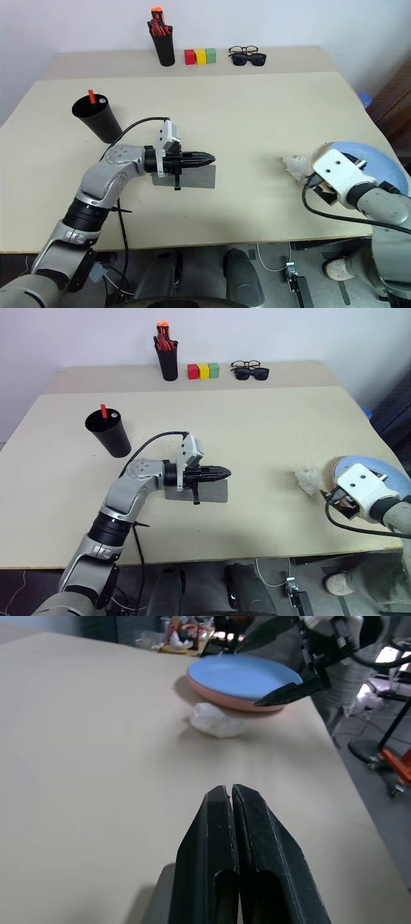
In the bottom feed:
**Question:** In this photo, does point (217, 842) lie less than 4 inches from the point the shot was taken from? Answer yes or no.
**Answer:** Yes.

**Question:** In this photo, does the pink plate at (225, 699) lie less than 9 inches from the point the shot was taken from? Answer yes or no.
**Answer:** No.

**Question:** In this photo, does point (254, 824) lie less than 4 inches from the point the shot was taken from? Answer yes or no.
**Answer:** Yes.

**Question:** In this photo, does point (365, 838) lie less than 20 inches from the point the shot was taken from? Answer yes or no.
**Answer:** Yes.

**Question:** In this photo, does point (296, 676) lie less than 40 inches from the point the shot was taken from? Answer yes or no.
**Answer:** Yes.

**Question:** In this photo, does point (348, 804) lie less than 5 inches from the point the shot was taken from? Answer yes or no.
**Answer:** No.

